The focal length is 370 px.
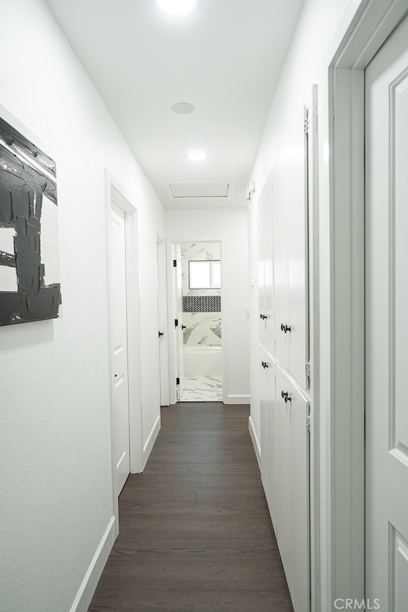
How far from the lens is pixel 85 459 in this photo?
1.71 meters

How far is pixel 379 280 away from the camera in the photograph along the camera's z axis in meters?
0.99

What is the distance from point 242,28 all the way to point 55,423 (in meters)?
1.75

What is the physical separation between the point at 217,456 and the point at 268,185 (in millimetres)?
2298

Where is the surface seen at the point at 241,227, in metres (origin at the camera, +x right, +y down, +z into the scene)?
(0.48, -1.00, 4.71)

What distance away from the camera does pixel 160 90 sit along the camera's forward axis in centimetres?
202

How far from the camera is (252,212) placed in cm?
328

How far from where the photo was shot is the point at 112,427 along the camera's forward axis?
6.99 feet

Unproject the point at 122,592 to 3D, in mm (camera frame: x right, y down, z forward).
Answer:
(-386, 1351, 1752)

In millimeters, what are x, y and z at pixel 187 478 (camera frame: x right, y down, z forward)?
(-125, 1322, 2850)

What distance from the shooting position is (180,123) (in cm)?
244

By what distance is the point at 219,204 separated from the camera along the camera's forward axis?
181 inches

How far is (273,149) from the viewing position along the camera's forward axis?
7.11 feet

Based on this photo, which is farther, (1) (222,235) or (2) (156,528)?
(1) (222,235)

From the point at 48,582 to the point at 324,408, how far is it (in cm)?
113

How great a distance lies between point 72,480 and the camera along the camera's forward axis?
61.0 inches

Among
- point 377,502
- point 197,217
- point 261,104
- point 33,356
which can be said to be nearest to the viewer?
point 377,502

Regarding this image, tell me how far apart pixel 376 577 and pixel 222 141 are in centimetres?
263

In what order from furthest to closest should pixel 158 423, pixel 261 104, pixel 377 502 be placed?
1. pixel 158 423
2. pixel 261 104
3. pixel 377 502

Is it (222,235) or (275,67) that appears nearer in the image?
(275,67)

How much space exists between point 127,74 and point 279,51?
0.74 m

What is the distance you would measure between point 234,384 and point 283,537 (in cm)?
299

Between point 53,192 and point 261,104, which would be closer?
point 53,192
